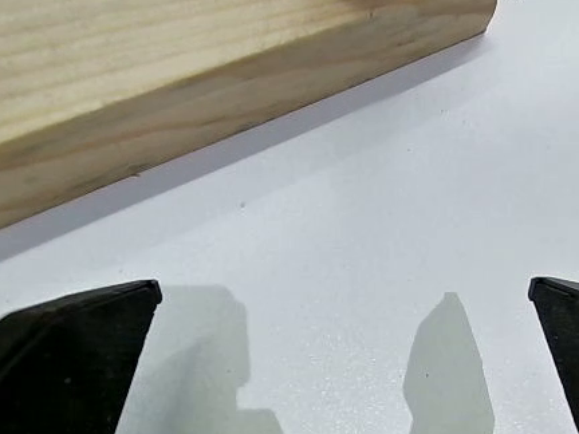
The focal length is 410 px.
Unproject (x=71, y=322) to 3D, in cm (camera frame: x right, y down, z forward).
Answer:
(-3.6, 1.8, 7.0)

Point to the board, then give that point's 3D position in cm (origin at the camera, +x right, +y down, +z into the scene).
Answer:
(94, 47), at (-5.3, -4.6, 12.7)

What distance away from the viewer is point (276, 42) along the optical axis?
0.13 m

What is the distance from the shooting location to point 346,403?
10.4 cm

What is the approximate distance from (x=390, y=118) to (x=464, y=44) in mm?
55

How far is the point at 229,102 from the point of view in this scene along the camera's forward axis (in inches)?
5.46

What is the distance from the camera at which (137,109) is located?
12.3 cm

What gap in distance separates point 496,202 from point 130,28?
0.412ft

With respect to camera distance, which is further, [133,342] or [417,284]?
[417,284]

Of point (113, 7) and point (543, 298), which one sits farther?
point (113, 7)

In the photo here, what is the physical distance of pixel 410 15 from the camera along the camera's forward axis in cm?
15.2

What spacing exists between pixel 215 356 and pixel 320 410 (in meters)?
0.03

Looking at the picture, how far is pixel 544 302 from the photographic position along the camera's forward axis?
81 mm

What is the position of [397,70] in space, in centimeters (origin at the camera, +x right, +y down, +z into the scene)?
(4.3, -5.8, 16.7)

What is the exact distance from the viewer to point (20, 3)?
13.3 centimetres

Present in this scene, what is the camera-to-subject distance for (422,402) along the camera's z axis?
0.10 metres

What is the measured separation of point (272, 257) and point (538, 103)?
121mm
